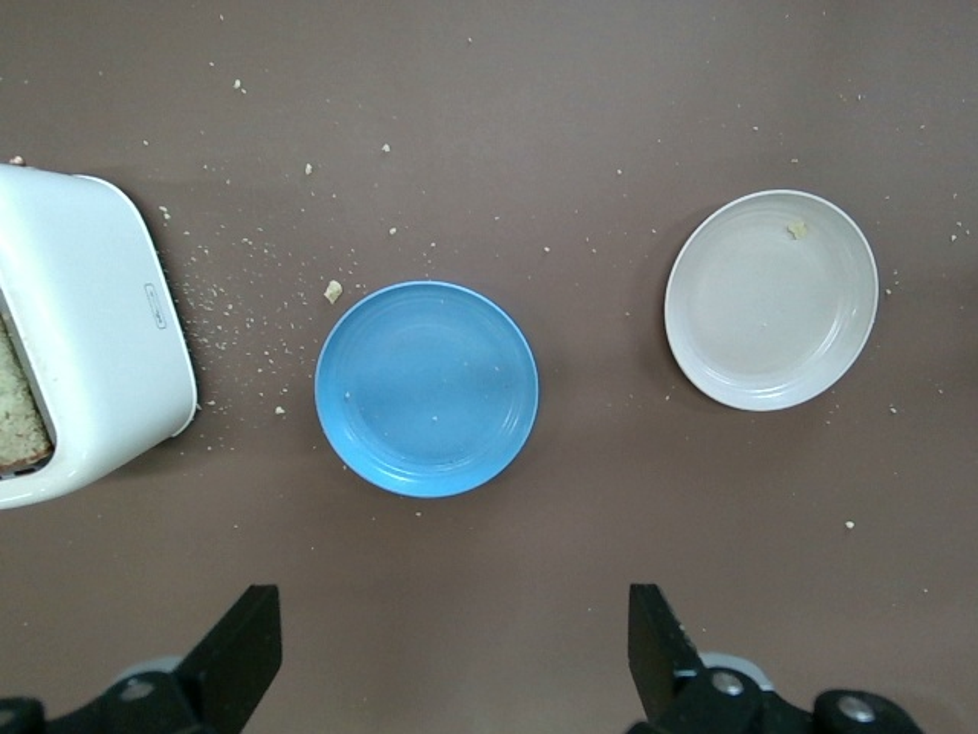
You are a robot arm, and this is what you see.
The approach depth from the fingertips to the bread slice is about 20.2 cm.
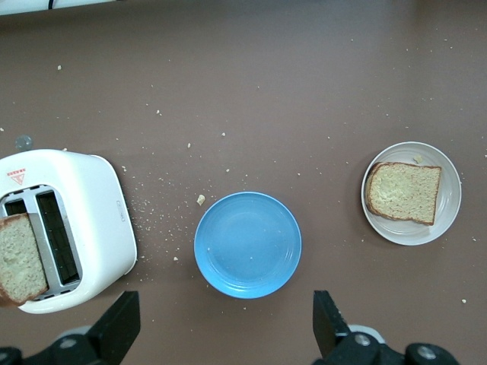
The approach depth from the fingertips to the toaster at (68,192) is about 23.2 cm.
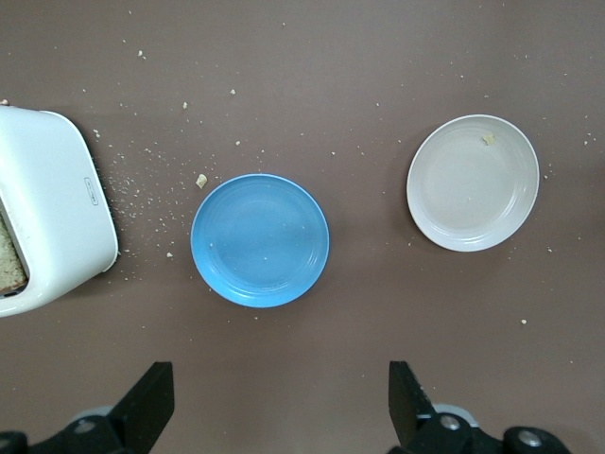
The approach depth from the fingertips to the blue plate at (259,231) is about 38.2 cm.
